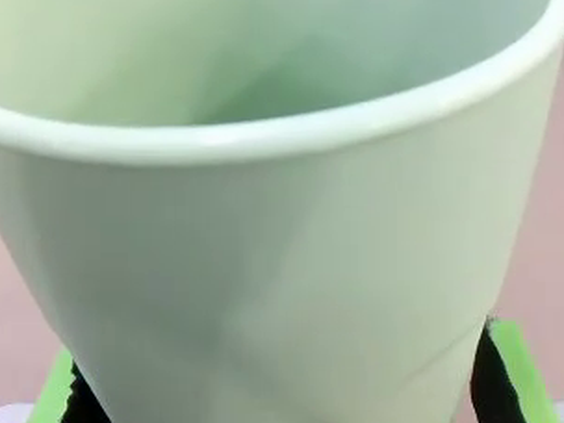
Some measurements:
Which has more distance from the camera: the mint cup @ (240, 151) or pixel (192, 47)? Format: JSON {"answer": "pixel (192, 47)"}
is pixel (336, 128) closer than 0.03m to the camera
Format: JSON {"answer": false}
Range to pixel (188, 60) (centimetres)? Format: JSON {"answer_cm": 12.2}
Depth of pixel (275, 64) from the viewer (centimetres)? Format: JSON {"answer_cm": 12.6}
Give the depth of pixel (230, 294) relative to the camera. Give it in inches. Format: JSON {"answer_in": 2.5}
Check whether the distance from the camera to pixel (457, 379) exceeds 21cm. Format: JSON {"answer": false}
